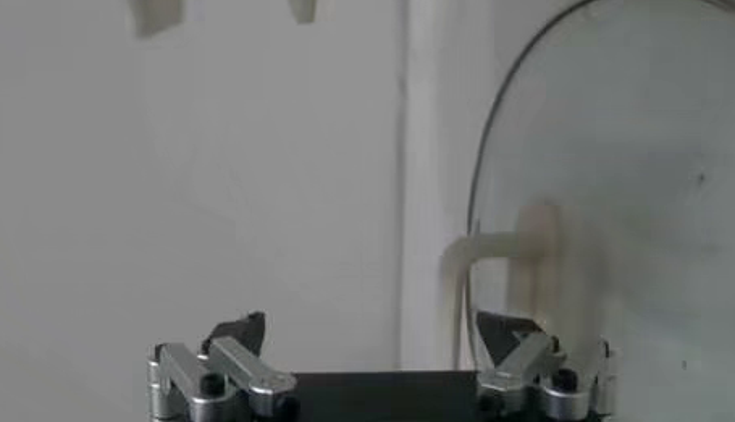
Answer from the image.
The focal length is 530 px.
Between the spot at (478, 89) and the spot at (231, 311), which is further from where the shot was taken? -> spot at (231, 311)
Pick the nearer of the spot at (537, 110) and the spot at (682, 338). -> spot at (682, 338)
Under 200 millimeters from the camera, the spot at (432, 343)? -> no
